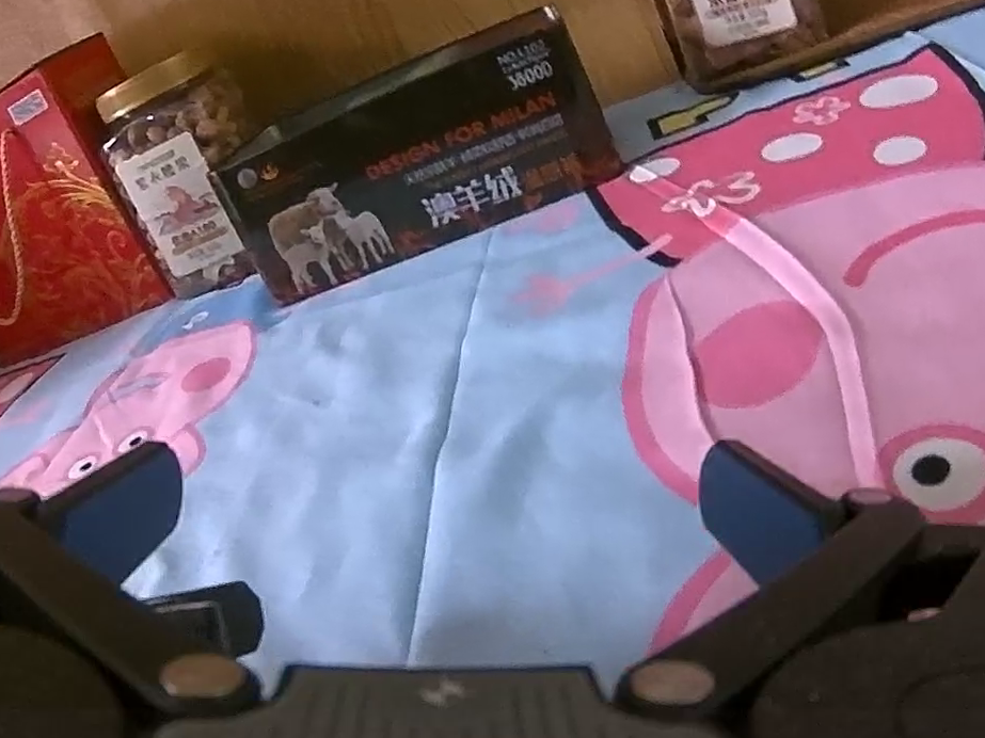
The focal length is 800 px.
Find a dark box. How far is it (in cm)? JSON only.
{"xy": [485, 130], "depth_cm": 37.8}
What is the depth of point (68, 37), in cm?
60.7
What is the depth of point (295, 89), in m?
0.603
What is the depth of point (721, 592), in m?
0.157
